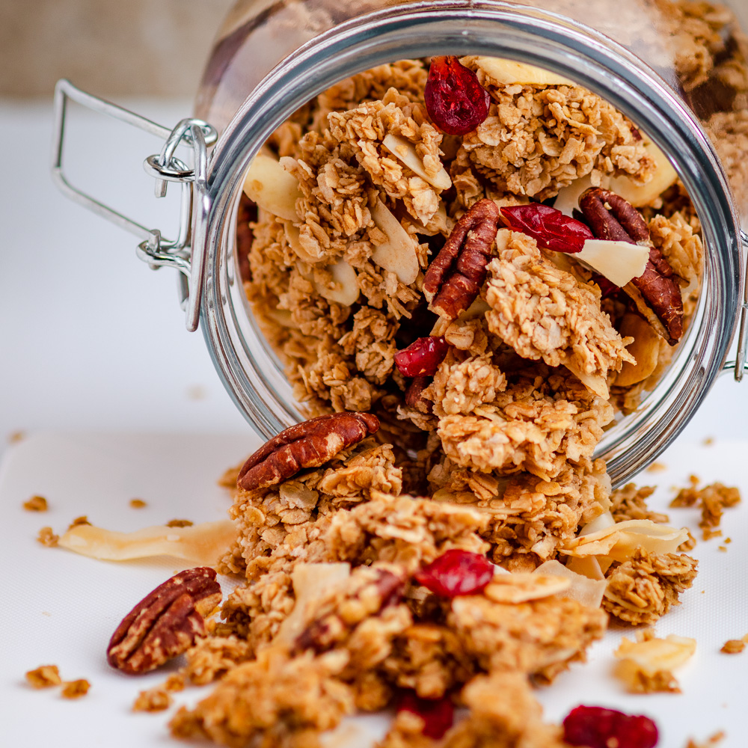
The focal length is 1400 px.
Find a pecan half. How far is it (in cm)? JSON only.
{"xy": [657, 269], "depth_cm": 26.6}
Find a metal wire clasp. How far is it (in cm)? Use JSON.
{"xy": [164, 176], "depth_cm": 25.9}
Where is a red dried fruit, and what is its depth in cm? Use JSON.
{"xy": [548, 227], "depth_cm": 26.1}
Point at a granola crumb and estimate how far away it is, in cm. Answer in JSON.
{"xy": [647, 586], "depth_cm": 25.2}
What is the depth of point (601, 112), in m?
0.262
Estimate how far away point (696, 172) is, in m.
0.246
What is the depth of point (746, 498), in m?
0.297
